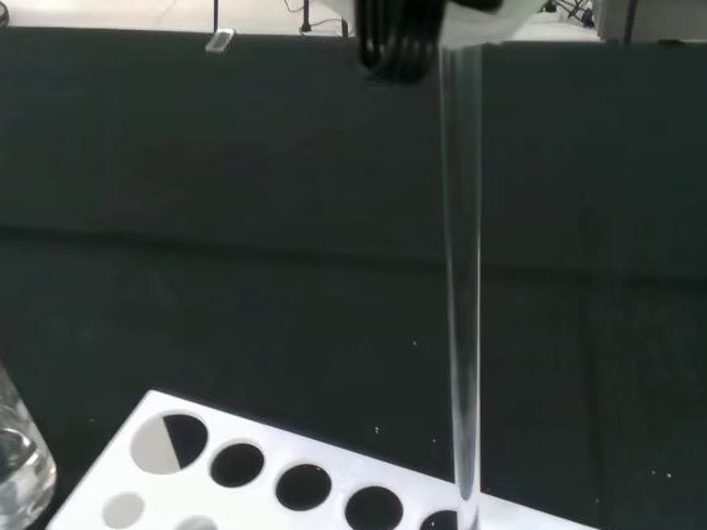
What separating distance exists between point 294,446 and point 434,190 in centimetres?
31.4

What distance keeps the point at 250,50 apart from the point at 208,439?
534 millimetres

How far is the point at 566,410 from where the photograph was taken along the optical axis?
420 millimetres

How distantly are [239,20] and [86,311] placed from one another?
7.532ft

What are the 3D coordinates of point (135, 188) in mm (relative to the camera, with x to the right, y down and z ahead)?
(-169, -60, 597)

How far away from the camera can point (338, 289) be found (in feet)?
1.641

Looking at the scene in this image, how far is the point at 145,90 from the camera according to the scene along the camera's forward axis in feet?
2.338

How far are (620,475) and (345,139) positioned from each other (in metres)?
0.354

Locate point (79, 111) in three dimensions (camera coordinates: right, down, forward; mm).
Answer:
(-245, -137, 689)

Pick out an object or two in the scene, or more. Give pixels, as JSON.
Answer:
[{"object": "rod", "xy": [459, 286]}]

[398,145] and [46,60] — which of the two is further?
[46,60]

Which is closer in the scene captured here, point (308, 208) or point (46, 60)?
point (308, 208)

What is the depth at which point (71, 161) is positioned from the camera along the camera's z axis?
62.8 centimetres

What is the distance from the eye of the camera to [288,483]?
0.297 meters

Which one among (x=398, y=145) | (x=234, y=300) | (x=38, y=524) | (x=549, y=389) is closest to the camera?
(x=38, y=524)

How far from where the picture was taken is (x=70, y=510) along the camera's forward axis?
0.941ft

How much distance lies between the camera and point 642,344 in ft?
1.487

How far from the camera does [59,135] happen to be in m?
0.661
